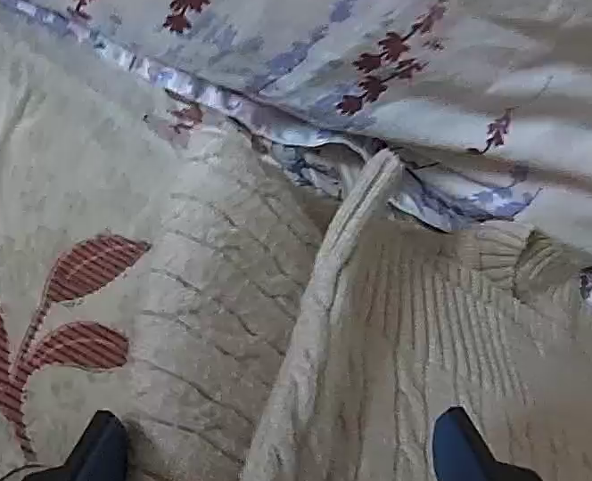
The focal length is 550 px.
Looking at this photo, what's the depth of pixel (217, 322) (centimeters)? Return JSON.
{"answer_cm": 13.0}
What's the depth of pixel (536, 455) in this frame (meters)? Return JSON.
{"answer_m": 0.194}
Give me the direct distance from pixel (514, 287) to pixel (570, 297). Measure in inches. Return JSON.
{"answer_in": 2.6}
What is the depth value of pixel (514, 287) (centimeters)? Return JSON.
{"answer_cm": 23.5}
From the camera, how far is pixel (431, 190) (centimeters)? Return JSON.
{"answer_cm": 23.4}
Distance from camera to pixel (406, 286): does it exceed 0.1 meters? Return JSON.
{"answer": true}
